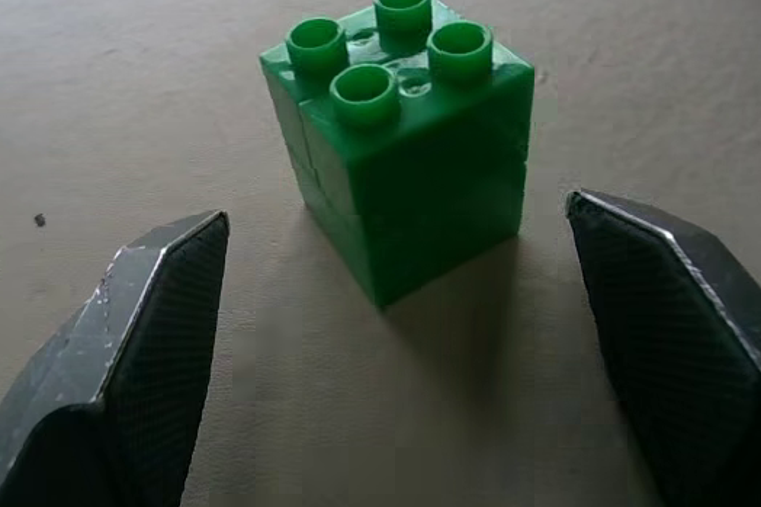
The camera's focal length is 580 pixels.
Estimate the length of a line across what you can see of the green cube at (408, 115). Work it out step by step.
Actual size ≈ 4.8 cm
Edges: (352, 14), (483, 250)
Size in the image = sqrt((483 - 352)^2 + (250 - 14)^2) = 270 px
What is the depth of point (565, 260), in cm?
10.2
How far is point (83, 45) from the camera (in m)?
0.179
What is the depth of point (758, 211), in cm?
9.9
